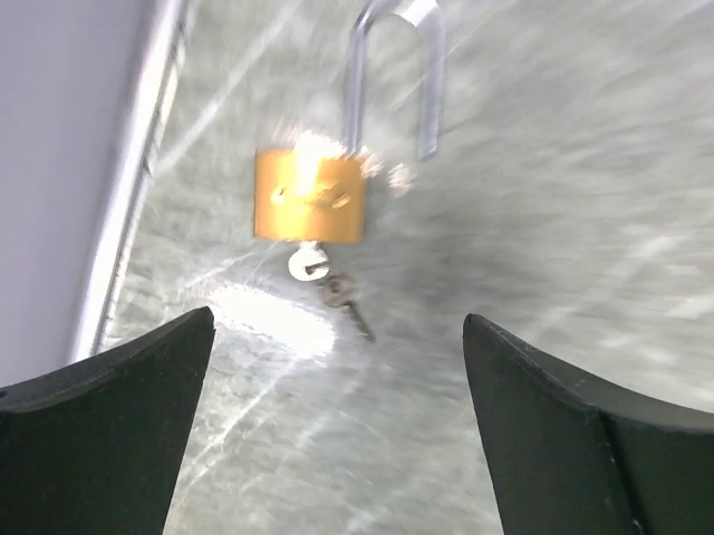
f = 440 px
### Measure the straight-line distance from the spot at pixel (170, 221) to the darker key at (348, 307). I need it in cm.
11.2

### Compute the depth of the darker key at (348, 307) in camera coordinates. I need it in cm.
25.2

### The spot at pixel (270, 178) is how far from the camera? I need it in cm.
22.2

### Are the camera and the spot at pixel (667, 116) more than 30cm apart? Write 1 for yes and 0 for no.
0

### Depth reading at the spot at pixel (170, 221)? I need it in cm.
24.4

